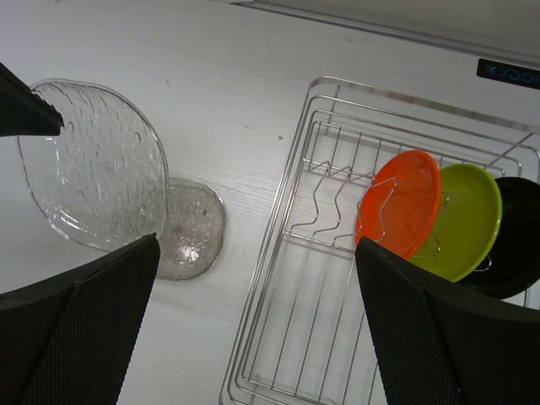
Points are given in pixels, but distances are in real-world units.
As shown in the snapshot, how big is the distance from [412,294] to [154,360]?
17.50 inches

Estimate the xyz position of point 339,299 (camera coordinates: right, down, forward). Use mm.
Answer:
(95, 125, 452)

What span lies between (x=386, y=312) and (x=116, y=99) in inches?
11.30

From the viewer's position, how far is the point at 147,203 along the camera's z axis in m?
0.287

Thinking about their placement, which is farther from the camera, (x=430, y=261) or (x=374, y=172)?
(x=374, y=172)

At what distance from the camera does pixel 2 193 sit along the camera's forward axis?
1.645 feet

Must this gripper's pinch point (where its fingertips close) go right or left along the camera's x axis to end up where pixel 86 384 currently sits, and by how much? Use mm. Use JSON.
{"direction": "left", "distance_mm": 45}

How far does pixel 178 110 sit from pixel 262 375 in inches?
16.11

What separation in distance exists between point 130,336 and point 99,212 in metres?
0.215

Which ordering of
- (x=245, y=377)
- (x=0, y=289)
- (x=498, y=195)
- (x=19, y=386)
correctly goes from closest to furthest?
(x=19, y=386) → (x=498, y=195) → (x=245, y=377) → (x=0, y=289)

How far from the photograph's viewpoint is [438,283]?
9.2cm

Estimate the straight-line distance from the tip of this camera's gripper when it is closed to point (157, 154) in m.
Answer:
0.174

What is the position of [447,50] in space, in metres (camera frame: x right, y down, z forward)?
(0.287, -0.255, 0.529)

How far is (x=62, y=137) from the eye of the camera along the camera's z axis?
30.3cm

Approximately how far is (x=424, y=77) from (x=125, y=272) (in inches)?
21.70

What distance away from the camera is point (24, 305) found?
0.233ft

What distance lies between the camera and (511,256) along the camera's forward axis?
35.2cm

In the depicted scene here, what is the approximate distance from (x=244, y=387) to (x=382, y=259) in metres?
0.394

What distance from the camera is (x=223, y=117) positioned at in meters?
0.516

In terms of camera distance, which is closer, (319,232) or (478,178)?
(478,178)

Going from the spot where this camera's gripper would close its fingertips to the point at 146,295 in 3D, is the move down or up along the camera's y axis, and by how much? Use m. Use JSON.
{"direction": "down", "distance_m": 0.020}

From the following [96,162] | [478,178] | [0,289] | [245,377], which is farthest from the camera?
[0,289]

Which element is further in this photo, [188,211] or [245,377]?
[188,211]

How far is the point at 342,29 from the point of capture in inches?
21.37

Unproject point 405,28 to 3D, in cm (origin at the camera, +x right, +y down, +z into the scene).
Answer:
(22.3, -29.5, 53.9)

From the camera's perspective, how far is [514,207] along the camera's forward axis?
1.201 feet

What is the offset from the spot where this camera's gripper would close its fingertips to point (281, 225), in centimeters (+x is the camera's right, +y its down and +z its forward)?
(2.2, 0.9, 32.4)
